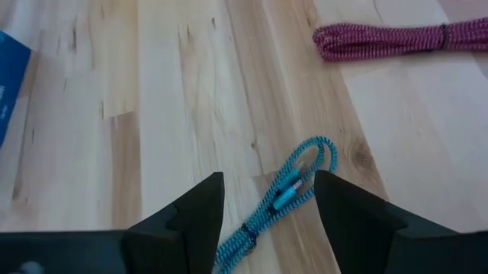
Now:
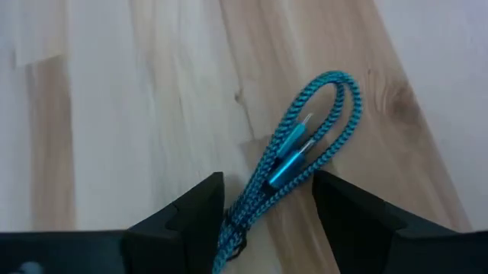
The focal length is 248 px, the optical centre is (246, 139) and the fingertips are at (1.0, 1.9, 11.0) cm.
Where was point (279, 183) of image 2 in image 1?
[279, 206]
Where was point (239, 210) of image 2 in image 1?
[253, 222]
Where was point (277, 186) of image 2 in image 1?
[278, 208]
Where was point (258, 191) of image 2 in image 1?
[265, 211]
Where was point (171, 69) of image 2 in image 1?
[209, 122]
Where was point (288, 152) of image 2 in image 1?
[285, 187]
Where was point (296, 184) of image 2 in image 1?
[291, 209]
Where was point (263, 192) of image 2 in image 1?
[269, 212]
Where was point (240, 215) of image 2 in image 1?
[253, 226]
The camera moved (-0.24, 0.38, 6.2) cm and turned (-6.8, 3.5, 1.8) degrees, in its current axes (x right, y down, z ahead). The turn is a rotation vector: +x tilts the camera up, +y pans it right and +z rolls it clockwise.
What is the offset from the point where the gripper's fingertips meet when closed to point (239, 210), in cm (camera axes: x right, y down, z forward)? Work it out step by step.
Same point in image 1: (253, 222)
Lens distortion: small
Corrected for the turn = (253, 222) rotated by (6.8, -3.5, -1.8) degrees = (240, 190)
Parallax in y = 190 - 210 = -20 px
Pixels from centre = 190 - 139 = 51 px
Depth = (focal length × move down - pixels from centre × move ahead) / parallax = (248 × 0.38 - 51 × 6.2) / (-20) = (94.24 - 316.2) / (-20) = -221.96 / (-20) = 11.1 cm
Right of the camera = (x - centre x) × depth / focal length = (239 - 246) × 11.1 / 248 = -0.3 cm
Down from the camera = (y - centre y) × depth / focal length = (210 - 139) × 11.1 / 248 = 3.2 cm
Offset = (right, down, depth) - fingertips = (-0.3, 3.2, 11.1) - (1.0, 1.9, 11.0) = (-1.3, 1.3, 0.1) cm
Between the fingers? maybe
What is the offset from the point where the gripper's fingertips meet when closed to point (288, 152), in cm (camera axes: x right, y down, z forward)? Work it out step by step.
Same point in image 1: (285, 187)
Lens distortion: small
Corrected for the turn = (285, 187) rotated by (6.8, -3.5, -1.8) degrees = (270, 156)
Parallax in x = 270 - 288 = -18 px
Pixels from centre = 270 - 246 = 24 px
Depth = (focal length × move right - pixels from centre × move ahead) / parallax = (248 × (-0.24) - 24 × 6.2) / (-18) = (-59.52 - 148.8) / (-18) = -208.32 / (-18) = 11.6 cm
Right of the camera = (x - centre x) × depth / focal length = (288 - 246) × 11.6 / 248 = 2.0 cm
Down from the camera = (y - centre y) × depth / focal length = (152 - 139) × 11.6 / 248 = 0.6 cm
Offset = (right, down, depth) - fingertips = (2.0, 0.6, 11.6) - (1.0, 1.9, 11.0) = (1.0, -1.3, 0.6) cm
Between the fingers? maybe
